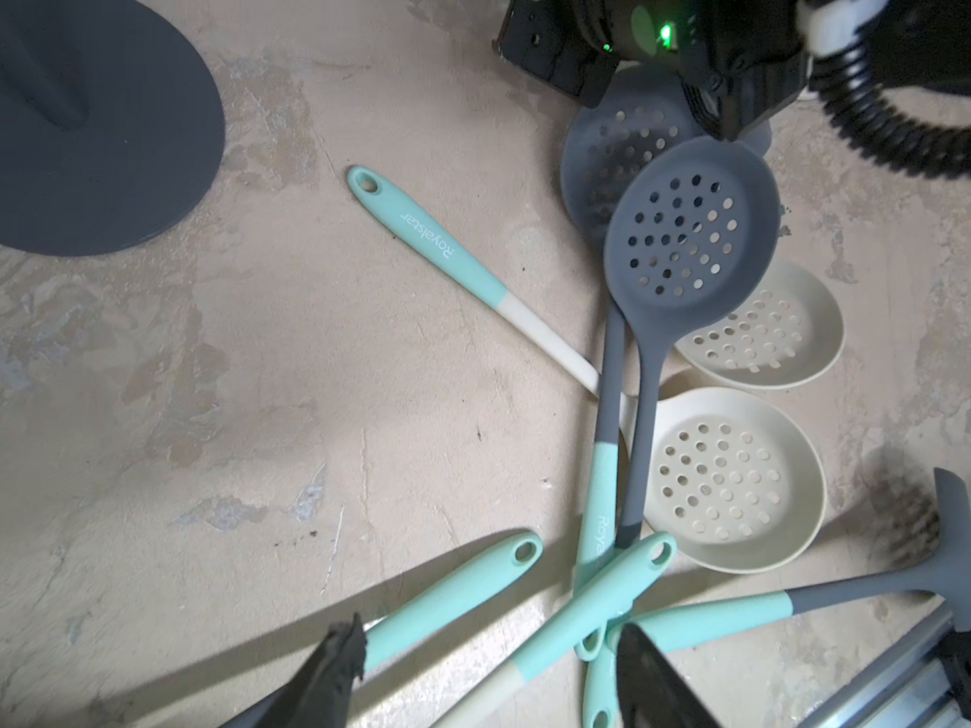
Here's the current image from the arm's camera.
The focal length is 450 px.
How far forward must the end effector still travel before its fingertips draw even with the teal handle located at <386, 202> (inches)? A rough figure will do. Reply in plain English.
The fingertips would draw even with the teal handle located at <386, 202> after a forward move of 8 inches.

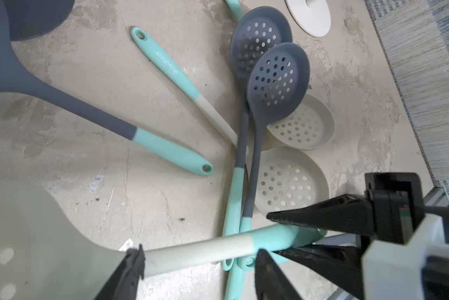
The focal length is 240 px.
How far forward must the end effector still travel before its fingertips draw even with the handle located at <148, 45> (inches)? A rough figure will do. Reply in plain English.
The fingertips would draw even with the handle located at <148, 45> after a forward move of 9 inches.

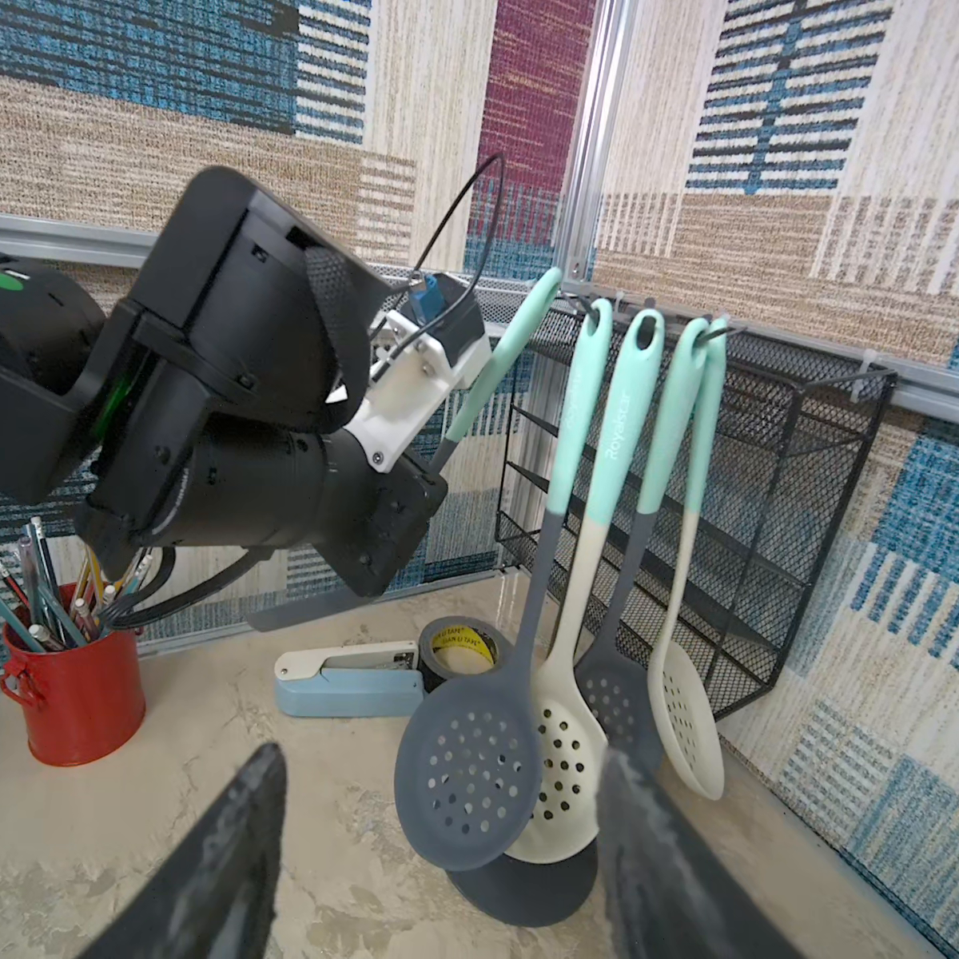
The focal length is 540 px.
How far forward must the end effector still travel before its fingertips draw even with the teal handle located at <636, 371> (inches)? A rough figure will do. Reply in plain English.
The fingertips would draw even with the teal handle located at <636, 371> after a forward move of 8 inches.

